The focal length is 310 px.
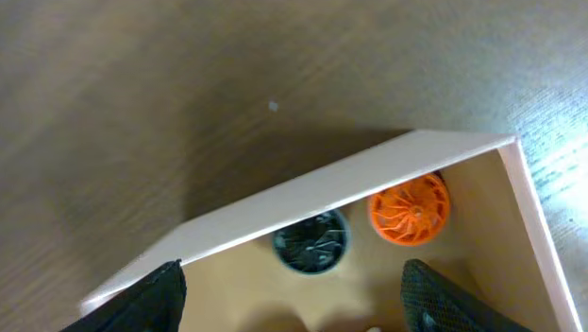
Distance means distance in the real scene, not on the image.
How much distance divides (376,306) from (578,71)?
0.214 m

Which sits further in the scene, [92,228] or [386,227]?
[92,228]

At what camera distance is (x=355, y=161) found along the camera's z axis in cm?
19.0

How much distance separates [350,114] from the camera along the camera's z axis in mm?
214

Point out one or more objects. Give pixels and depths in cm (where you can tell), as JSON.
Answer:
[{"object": "black toy", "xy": [311, 239], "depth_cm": 20.0}, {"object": "orange toy", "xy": [411, 209], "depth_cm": 19.4}, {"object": "box wall", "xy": [304, 195]}]

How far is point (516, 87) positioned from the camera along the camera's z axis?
205mm

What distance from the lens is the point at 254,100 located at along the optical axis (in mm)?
217

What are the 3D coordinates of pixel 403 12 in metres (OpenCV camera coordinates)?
(0.073, -0.102, 0.203)

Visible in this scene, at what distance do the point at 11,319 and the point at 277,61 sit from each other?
30.2 cm

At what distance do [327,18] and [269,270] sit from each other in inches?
7.28

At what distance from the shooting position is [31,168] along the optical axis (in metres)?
0.235

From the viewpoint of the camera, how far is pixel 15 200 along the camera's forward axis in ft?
0.784

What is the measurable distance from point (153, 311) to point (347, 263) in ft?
0.560

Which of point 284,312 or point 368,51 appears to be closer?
point 368,51

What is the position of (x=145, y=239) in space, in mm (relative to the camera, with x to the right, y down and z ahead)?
(-115, 57, 236)

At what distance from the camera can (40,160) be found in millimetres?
233

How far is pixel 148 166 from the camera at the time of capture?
228mm
